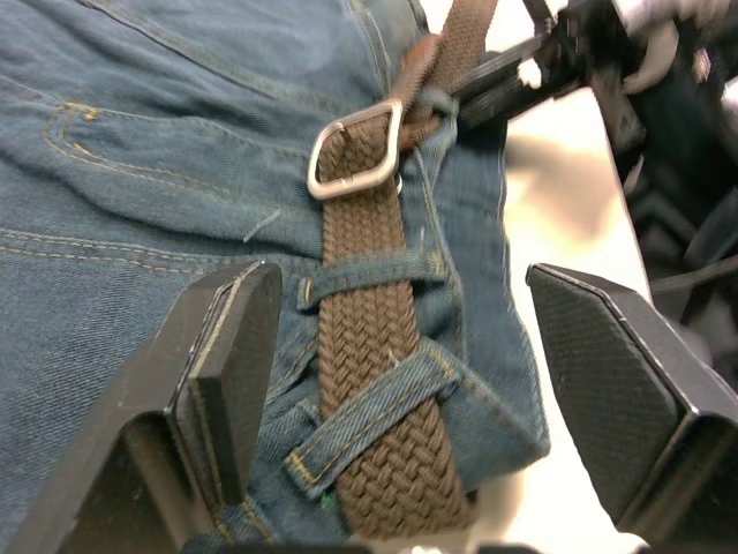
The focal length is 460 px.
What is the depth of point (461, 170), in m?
0.234
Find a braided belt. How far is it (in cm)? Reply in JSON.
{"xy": [400, 489], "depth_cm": 12.2}
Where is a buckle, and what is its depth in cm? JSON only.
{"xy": [373, 178], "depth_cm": 18.7}
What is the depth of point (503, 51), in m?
0.227
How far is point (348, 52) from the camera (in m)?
0.295
